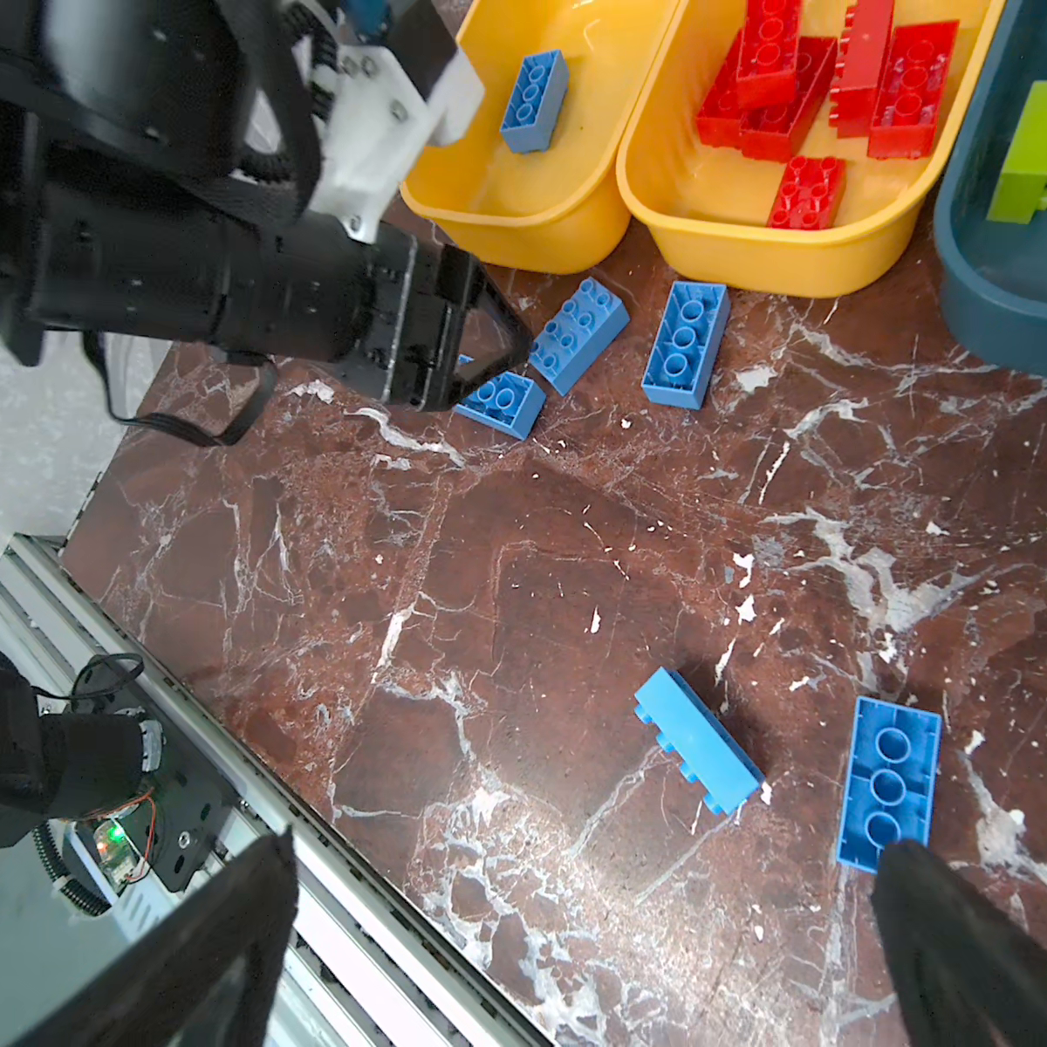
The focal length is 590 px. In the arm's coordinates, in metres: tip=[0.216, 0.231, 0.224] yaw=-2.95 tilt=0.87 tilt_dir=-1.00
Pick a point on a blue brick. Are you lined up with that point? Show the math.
Blue brick: at (694, 735)
Going straight down, the gripper lands at: (742, 782)
Error right in the picture ≈ -0.020 m
Error up in the picture ≈ 0.018 m
Picture right, in the arm's axes = (cos(yaw), sin(yaw)) = (cos(-2.95), sin(-2.95)) = (-0.982, -0.190)
Picture up, in the arm's axes = (-sin(yaw), cos(yaw)) = (0.190, -0.982)
Move = error right × picture right + error up × picture up = -0.020 × (-0.982, -0.190) + 0.018 × (0.190, -0.982) = (0.023, -0.014) m
New position = tip + move = (0.216, 0.231) + (0.023, -0.014) = (0.239, 0.217) m
Distance to move = √(0.023² + (-0.014)²) = 0.027 m
Lined up (within 0.02 m)? 0.027 ≥ 0.02, so no
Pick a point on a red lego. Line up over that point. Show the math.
Red lego: at (921, 49)
Going straight down, the gripper lands at: (742, 782)
Error right in the picture ≈ 0.126 m
Error up in the picture ≈ 0.347 m
Picture right, in the arm's axes = (cos(yaw), sin(yaw)) = (cos(-2.95), sin(-2.95)) = (-0.982, -0.190)
Picture up, in the arm's axes = (-sin(yaw), cos(yaw)) = (0.190, -0.982)
Move = error right × picture right + error up × picture up = 0.126 × (-0.982, -0.190) + 0.347 × (0.190, -0.982) = (-0.058, -0.365) m
New position = tip + move = (0.216, 0.231) + (-0.058, -0.365) = (0.158, -0.134) m
Distance to move = √((-0.058)² + (-0.365)²) = 0.370 m
Lined up before the move (within 0.02 m)? 0.370 ≥ 0.02, so no
